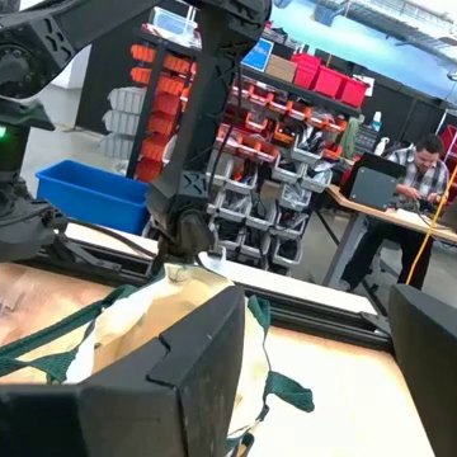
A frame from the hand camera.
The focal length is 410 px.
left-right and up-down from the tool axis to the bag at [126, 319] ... Left by 4.7 inches, then down by 4.3 inches.
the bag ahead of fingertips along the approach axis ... 6.4 inches.
